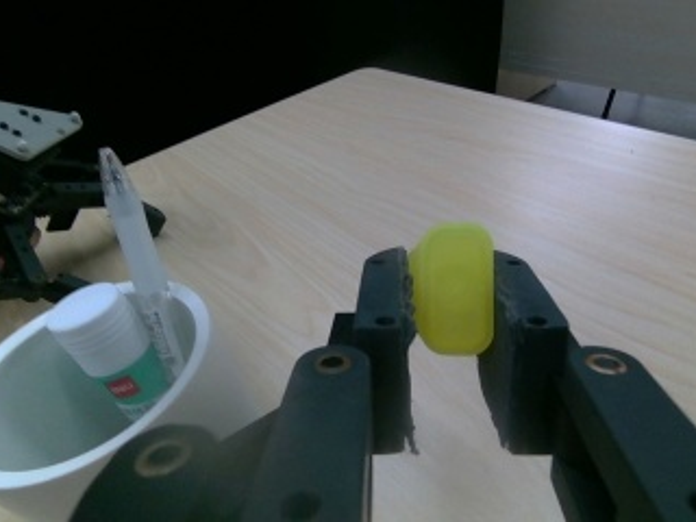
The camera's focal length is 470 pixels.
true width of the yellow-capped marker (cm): 1.5
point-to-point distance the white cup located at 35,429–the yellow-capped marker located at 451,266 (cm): 18.5
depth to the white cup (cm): 18.0
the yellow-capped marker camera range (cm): 9.3
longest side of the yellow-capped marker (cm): 2.6
